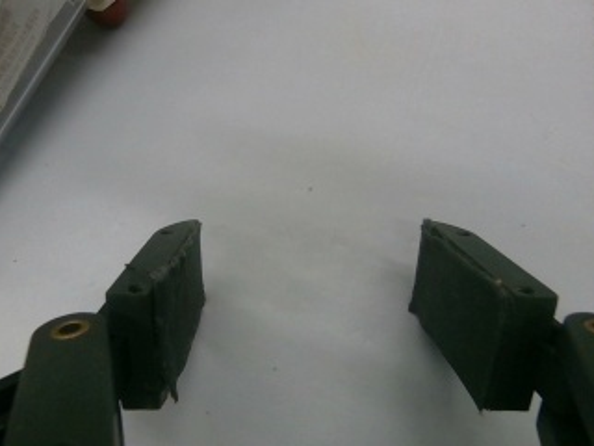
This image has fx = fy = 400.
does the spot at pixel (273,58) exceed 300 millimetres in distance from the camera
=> No.
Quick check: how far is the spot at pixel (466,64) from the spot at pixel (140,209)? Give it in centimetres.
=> 13 centimetres.
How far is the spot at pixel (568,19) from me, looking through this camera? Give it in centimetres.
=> 18 centimetres.
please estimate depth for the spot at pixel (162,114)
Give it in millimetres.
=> 134 millimetres.
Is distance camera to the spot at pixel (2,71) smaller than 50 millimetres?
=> No.
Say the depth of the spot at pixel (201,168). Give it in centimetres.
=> 11 centimetres.
